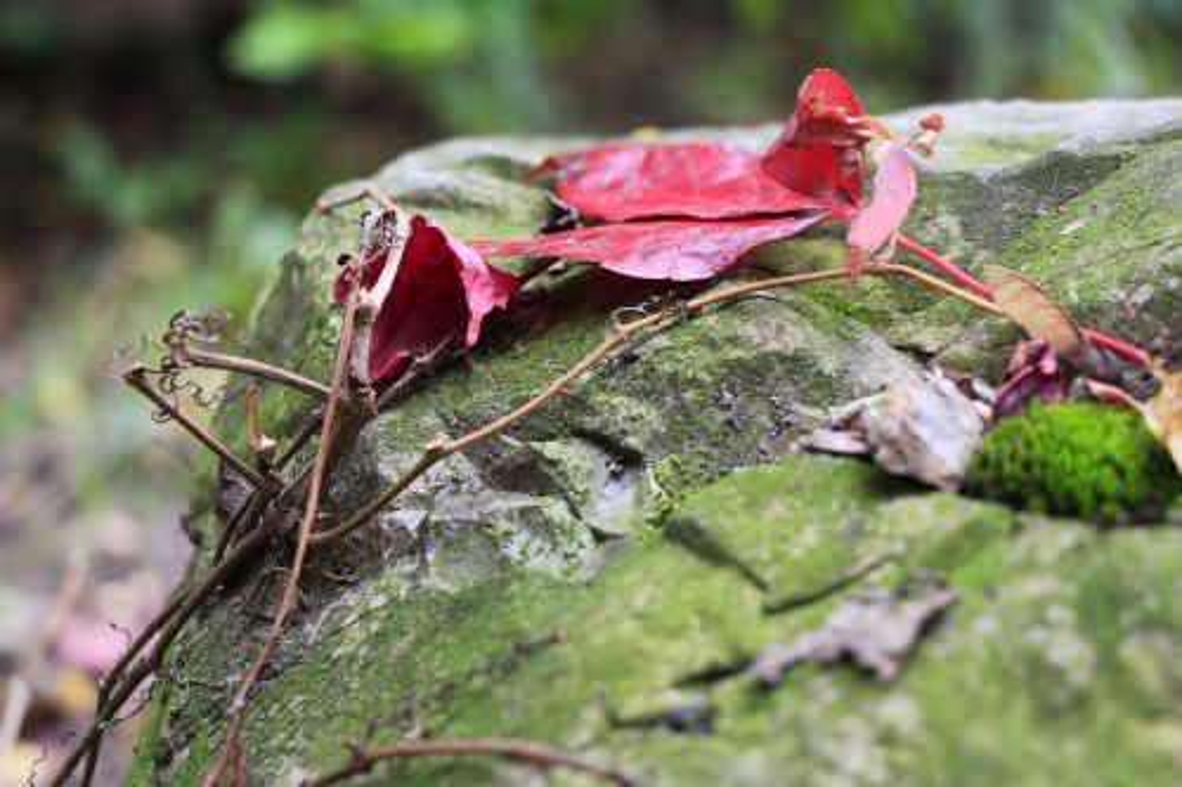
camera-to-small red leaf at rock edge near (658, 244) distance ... 37cm.
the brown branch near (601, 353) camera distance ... 35cm.
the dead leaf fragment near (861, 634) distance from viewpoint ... 29cm.
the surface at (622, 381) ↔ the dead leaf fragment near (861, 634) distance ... 9cm.
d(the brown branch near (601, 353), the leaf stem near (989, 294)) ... 7cm.
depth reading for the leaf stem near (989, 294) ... 35cm.
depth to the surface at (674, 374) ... 36cm.
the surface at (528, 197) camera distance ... 47cm.
